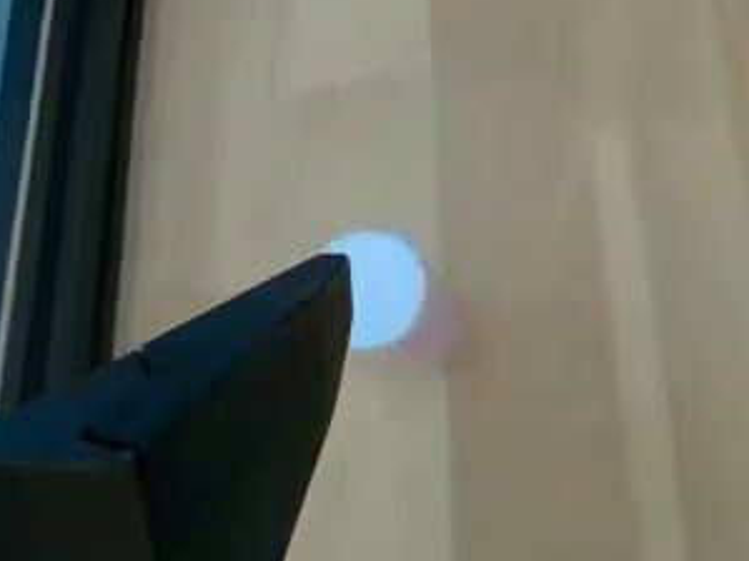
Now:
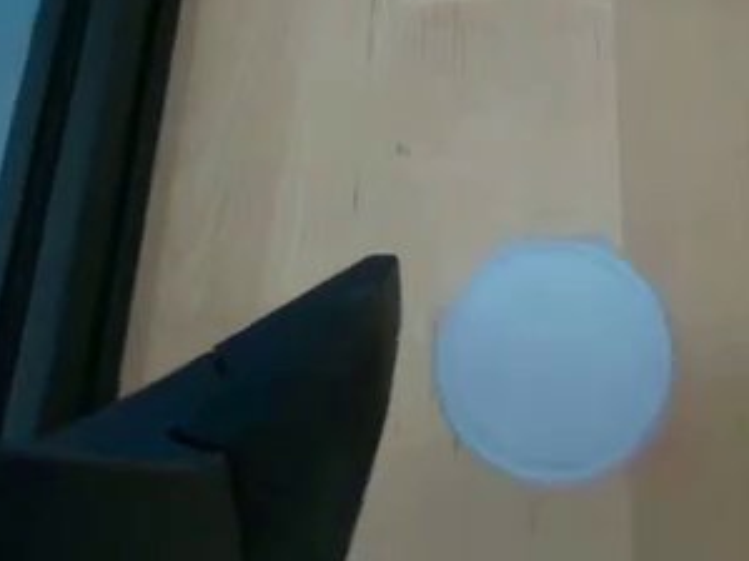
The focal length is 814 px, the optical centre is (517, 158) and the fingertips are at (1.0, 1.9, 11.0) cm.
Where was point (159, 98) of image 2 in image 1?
[127, 146]
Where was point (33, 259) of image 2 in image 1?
[54, 258]
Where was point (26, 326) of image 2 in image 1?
[54, 301]
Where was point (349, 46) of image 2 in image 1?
[257, 113]
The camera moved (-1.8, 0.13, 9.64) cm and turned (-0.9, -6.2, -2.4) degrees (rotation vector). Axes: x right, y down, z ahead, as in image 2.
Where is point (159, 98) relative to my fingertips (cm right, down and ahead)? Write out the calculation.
In image 1: (127, 146)
Lens distortion: small
Corrected for the turn = (127, 146) rotated by (0.9, 6.2, 2.4) degrees = (231, 120)
Parallax in x = 231 - 159 = 72 px
Pixels from centre = 231 - 517 = -286 px
Depth = (focal length × move right - pixels from centre × move ahead) / parallax = (814 × (-1.8) - (-286) × 9.64) / 72 = (-1465.2 - (-2757.04)) / 72 = 1291.84 / 72 = 17.9 cm
Right of the camera = (x - centre x) × depth / focal length = (159 - 517) × 17.9 / 814 = -7.9 cm
Down from the camera = (y - centre y) × depth / focal length = (98 - 158) × 17.9 / 814 = -1.3 cm
From the fingertips = (right, down, depth) - fingertips = (-7.9, -1.3, 17.9) - (1.0, 1.9, 11.0) = (-8.9, -3.2, 6.9) cm
Would closing now pinch that exact spot? no
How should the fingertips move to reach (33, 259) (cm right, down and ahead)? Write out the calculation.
In image 1: (54, 258)
Lens distortion: small
Corrected for the turn = (54, 258) rotated by (0.9, 6.2, 2.4) degrees = (162, 223)
Parallax in x = 162 - 33 = 129 px
Pixels from centre = 162 - 517 = -355 px
Depth = (focal length × move right - pixels from centre × move ahead) / parallax = (814 × (-1.8) - (-355) × 9.64) / 129 = (-1465.2 - (-3422.2)) / 129 = 1957 / 129 = 15.2 cm
Right of the camera = (x - centre x) × depth / focal length = (33 - 517) × 15.2 / 814 = -9.0 cm
Down from the camera = (y - centre y) × depth / focal length = (259 - 158) × 15.2 / 814 = 1.9 cm
From the fingertips = (right, down, depth) - fingertips = (-9.0, 1.9, 15.2) - (1.0, 1.9, 11.0) = (-10.0, 0.0, 4.2) cm
Would closing now pinch that exact spot? no
